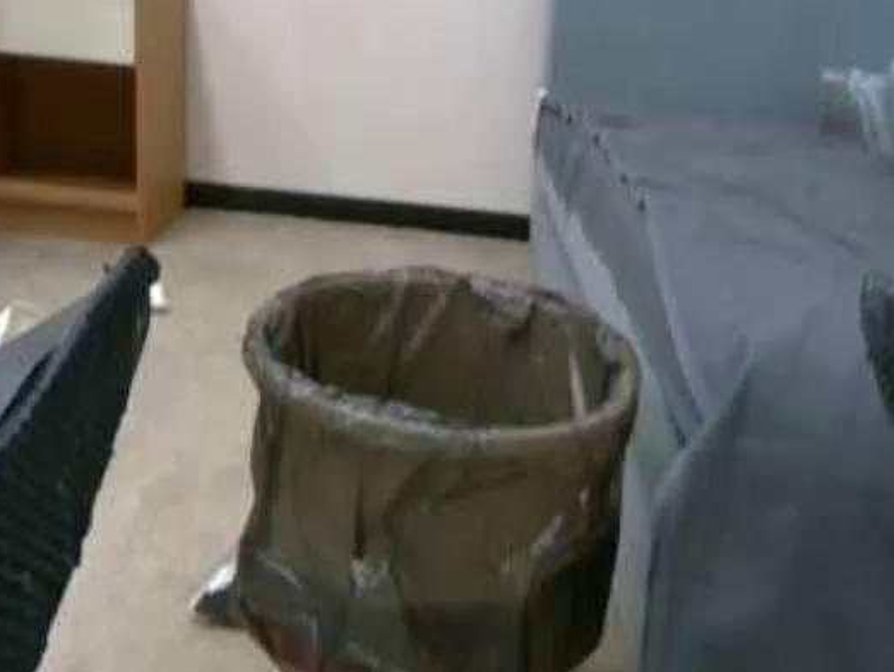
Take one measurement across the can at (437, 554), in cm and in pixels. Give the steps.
Real size ~ 22.2 cm
Edges: (239, 547), (614, 561)
Size in the image = sqrt((614 - 239)**2 + (561 - 547)**2) = 375 px
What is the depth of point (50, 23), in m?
1.480
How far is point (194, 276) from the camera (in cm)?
148.9
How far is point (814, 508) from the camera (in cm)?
45.8
